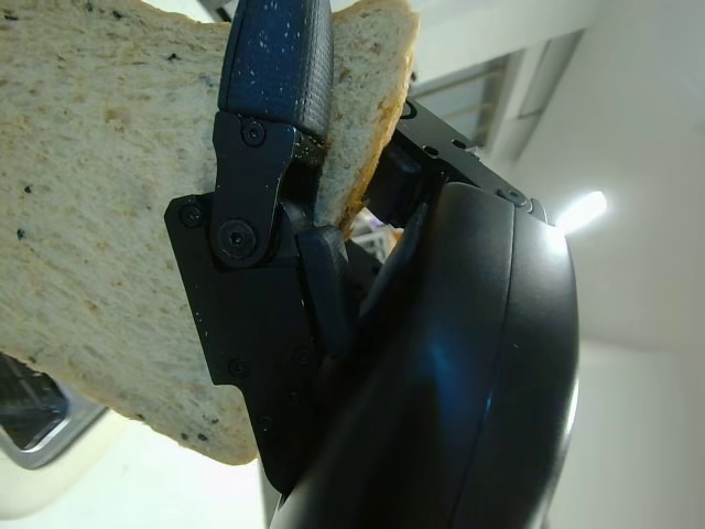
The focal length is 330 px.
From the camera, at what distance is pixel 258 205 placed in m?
0.074

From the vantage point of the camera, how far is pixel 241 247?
7.6 cm

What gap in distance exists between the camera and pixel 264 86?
0.071 m

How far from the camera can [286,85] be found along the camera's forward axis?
72 millimetres

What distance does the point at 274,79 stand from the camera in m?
0.072

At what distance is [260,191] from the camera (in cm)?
7.4

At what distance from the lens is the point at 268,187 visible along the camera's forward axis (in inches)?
2.89

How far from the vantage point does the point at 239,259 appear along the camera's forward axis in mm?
76
